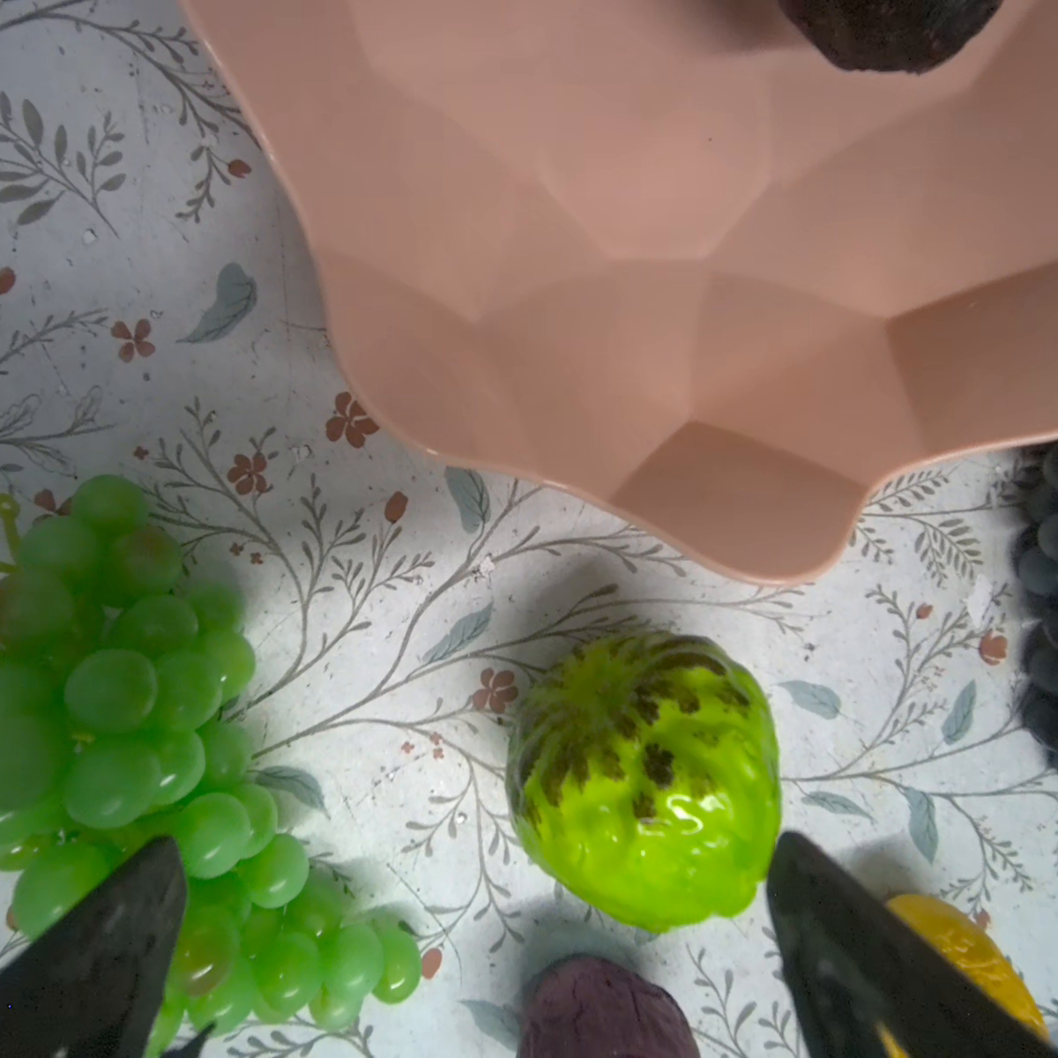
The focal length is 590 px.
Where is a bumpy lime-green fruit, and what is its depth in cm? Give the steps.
Position in the image: (644, 740)
Endpoints: (508, 791), (778, 775)
Size in the image = √((778 − 508)² + (791 − 775)²) = 270 px
Actual size ≈ 6.6 cm
Depth = focal length × actual size / size in the image = 590 × 6.6 / 270 = 14.4 cm
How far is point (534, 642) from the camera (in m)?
0.202
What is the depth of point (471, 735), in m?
0.202
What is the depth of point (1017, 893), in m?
0.232
